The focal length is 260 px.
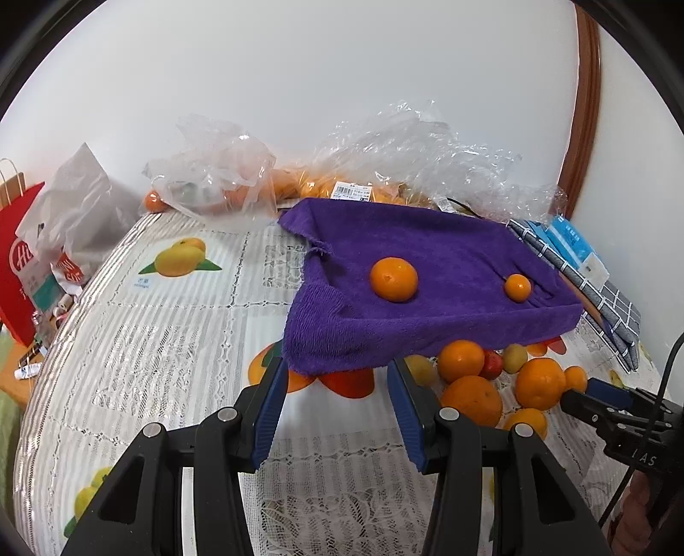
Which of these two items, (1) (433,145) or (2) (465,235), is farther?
(1) (433,145)

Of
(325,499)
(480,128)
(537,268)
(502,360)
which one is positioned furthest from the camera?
(480,128)

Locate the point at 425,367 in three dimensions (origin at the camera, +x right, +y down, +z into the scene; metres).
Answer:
(0.055, 0.044, 0.154)

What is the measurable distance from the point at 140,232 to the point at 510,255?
0.527 metres

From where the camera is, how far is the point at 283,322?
0.195 m

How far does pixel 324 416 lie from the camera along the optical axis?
0.143 m

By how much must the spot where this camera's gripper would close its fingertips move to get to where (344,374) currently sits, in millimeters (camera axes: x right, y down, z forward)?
(5, 16, 36)

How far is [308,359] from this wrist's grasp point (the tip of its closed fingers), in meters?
0.032

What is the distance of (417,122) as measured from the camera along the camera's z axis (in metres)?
0.399

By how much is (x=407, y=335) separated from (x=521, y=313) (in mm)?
116

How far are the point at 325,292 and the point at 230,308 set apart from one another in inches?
3.48

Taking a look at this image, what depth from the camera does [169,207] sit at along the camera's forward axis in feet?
1.040

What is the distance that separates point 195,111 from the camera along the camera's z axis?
32.6 cm

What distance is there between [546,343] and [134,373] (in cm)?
37.6

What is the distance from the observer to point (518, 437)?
60 mm

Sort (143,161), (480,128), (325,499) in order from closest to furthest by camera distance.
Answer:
1. (325,499)
2. (143,161)
3. (480,128)

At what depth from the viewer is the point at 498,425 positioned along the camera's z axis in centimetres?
14.5

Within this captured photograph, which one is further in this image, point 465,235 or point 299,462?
point 465,235

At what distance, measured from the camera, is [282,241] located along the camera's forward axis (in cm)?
28.8

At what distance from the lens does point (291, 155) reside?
41.0 cm

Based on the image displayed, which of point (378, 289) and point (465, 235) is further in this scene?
point (465, 235)

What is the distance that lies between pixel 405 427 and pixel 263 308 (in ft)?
0.489

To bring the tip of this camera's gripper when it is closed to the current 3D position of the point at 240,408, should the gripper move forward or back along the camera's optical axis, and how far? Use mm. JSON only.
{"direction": "back", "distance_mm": 50}

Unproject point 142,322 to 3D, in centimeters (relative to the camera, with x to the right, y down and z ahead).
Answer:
(-15.8, 2.0, 16.9)

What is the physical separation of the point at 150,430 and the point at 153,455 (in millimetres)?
12

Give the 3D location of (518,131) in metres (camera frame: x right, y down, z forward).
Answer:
(0.429, -0.391, 0.417)

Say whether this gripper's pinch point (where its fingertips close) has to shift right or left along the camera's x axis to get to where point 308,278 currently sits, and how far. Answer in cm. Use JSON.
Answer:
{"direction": "left", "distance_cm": 2.0}
